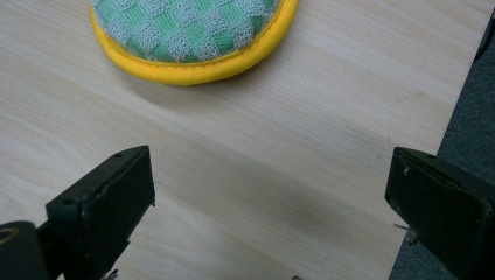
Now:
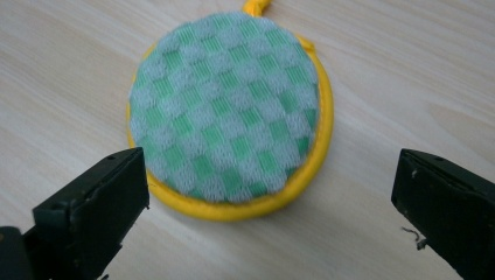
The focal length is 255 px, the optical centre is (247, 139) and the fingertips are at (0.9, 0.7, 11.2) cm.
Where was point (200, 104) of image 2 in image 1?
out of view
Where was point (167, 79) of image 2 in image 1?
out of view
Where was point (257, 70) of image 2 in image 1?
out of view
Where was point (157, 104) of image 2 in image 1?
out of view
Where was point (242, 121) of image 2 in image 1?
out of view
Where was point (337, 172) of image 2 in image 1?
[308, 42]
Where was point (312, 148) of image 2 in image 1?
[279, 6]
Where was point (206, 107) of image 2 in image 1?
out of view
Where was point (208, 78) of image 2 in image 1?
out of view
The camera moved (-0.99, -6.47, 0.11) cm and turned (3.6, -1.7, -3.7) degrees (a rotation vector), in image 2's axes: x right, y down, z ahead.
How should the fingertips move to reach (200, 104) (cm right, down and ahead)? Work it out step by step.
Match in image 1: out of view, so can't triangulate
Estimated depth ≈ 13.1 cm
Right of the camera = (x − centre x) × depth / focal length = (200 − 247) × 13.1 / 255 = -2.4 cm
Down from the camera = (y − centre y) × depth / focal length = (104 − 139) × 13.1 / 255 = -1.8 cm
From the fingertips = (right, down, depth) − fingertips = (-2.4, -1.8, 13.1) − (0.9, 0.7, 11.2) = (-3.3, -2.5, 1.9) cm
If I closed now, would that point be between the fingertips? no
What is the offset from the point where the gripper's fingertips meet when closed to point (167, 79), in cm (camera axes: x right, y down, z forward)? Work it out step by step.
Match in image 1: out of view, so can't triangulate
Estimated depth ≈ 13.5 cm
Right of the camera = (x − centre x) × depth / focal length = (167 − 247) × 13.5 / 255 = -4.2 cm
Down from the camera = (y − centre y) × depth / focal length = (79 − 139) × 13.5 / 255 = -3.2 cm
From the fingertips = (right, down, depth) − fingertips = (-4.2, -3.2, 13.5) − (0.9, 0.7, 11.2) = (-5.1, -3.9, 2.3) cm
If I closed now, would that point be between the fingertips? no
